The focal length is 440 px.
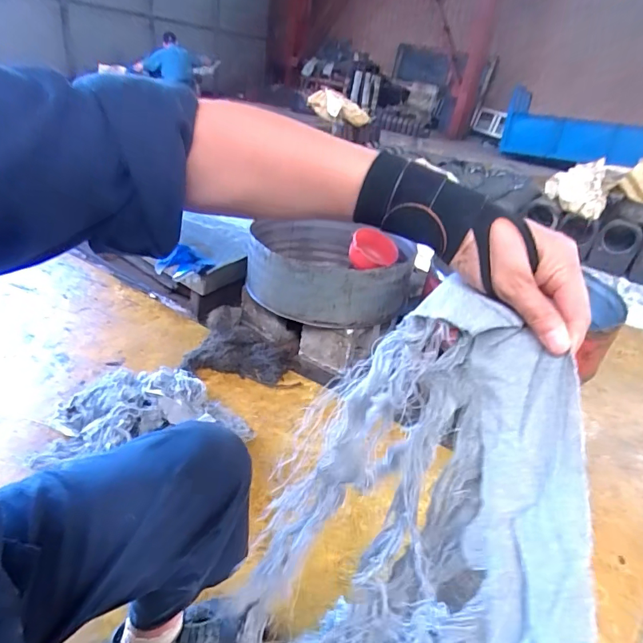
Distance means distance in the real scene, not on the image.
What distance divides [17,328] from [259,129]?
1.42 m

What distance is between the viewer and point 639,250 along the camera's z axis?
230.4 centimetres

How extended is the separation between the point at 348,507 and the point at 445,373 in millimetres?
771

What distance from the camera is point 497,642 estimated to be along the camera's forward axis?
0.31 m

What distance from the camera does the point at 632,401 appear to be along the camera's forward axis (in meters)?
1.42

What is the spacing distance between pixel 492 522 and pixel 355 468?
119mm

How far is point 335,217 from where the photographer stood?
0.34m

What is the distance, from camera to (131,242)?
0.32 m

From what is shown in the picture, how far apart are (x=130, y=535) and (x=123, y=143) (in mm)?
365

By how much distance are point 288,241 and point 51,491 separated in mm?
1337

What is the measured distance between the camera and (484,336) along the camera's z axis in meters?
0.33

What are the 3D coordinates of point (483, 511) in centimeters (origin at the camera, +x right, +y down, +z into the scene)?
(11.9, 14.0, 32.3)

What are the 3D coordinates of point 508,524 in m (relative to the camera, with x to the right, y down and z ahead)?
(0.132, 0.143, 0.310)

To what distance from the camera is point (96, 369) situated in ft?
4.21

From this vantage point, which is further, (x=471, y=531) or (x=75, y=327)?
(x=75, y=327)

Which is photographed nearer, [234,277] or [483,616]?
[483,616]

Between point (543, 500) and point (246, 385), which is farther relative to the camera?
point (246, 385)

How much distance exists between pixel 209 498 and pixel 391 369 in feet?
0.86

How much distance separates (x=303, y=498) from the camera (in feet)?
1.38

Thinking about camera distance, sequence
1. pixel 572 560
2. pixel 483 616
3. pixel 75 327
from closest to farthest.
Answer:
pixel 572 560 < pixel 483 616 < pixel 75 327

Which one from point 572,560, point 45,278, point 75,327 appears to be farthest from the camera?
point 45,278

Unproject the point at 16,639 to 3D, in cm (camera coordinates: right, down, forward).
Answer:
(-24.1, 25.1, 34.8)

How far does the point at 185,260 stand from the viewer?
149.2 centimetres
